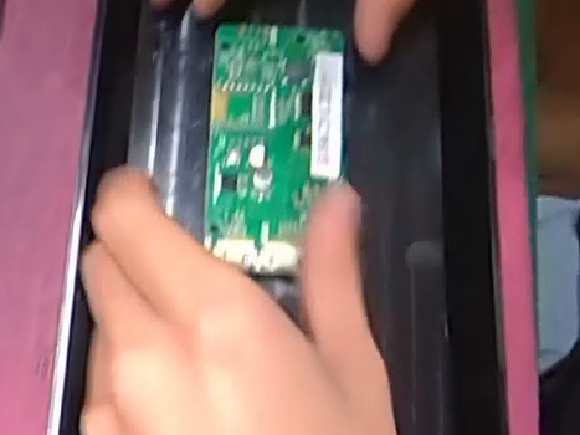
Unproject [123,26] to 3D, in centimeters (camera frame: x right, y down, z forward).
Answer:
(-7.3, -8.4, 37.0)

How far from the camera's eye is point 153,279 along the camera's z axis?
0.21m

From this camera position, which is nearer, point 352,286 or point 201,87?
point 352,286

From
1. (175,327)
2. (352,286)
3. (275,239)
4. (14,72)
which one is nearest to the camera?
(175,327)

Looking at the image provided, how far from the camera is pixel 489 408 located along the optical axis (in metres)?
0.37

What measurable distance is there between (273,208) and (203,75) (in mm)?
62

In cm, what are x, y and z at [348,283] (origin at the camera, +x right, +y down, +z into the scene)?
(1.6, 1.9, 24.2)

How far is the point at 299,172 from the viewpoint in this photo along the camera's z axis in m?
0.30

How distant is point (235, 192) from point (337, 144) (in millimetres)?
41

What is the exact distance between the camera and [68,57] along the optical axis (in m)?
0.33

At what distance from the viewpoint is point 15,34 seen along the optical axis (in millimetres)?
324

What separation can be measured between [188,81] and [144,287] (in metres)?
0.13

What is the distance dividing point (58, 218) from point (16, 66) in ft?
0.21

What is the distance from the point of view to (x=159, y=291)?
0.21 meters

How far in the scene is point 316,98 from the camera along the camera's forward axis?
1.028ft

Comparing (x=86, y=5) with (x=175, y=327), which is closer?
(x=175, y=327)

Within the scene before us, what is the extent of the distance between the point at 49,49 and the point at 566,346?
302mm

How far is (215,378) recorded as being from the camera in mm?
193

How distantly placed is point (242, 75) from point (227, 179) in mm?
41

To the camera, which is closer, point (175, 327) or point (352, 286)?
point (175, 327)

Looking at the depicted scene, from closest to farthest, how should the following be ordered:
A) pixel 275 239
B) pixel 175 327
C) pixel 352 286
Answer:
1. pixel 175 327
2. pixel 352 286
3. pixel 275 239

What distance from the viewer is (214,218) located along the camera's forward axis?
0.30 m

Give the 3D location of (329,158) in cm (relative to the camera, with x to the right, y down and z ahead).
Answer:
(1.4, -2.1, 30.8)
